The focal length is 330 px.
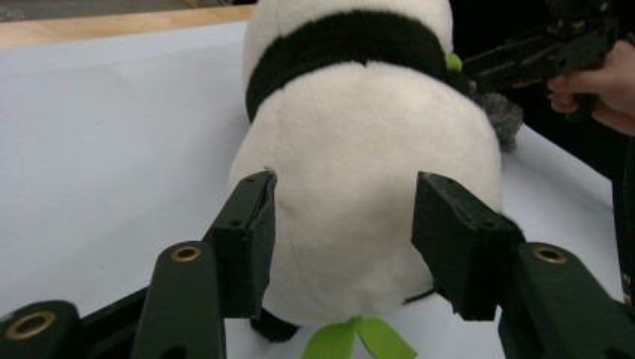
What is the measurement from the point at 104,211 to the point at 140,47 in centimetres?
18.0

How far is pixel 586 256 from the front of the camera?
33.5cm

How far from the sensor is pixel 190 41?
1.075 feet

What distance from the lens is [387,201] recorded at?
0.125m

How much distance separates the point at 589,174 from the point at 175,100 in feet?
1.866

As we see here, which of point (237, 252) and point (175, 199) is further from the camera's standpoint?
point (175, 199)

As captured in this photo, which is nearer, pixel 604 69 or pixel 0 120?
pixel 0 120

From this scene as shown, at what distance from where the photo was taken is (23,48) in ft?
0.792

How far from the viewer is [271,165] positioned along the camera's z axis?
12.6cm

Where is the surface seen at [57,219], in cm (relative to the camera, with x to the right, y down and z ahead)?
(-13.9, 2.1, 17.2)

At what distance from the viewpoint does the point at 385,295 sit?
142 millimetres

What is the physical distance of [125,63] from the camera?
27.1 centimetres

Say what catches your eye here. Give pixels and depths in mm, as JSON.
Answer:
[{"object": "white plush", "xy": [360, 186], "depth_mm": 127}]

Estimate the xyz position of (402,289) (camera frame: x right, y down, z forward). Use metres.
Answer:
(0.037, 0.048, 0.142)

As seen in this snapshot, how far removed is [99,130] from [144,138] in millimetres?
28

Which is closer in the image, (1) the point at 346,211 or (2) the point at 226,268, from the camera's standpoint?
(2) the point at 226,268

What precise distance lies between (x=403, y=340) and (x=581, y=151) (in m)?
0.529

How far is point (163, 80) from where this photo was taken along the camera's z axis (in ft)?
0.902
